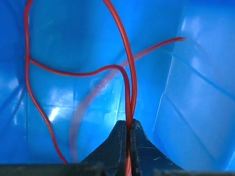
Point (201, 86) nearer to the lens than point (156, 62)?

Yep

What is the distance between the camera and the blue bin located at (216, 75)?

135 millimeters

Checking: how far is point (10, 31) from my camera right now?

152 millimeters

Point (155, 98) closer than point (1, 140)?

Nope

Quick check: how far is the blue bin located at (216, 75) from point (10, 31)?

137 millimeters

